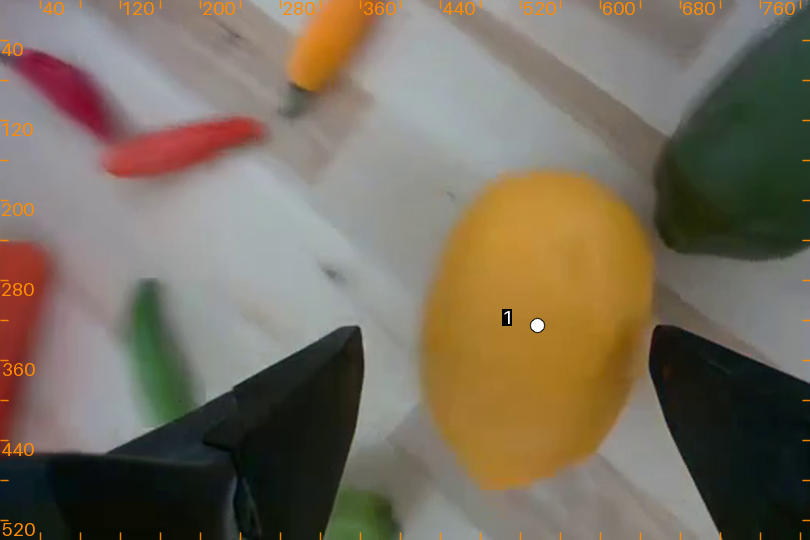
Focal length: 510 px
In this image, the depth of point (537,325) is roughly 5 in.
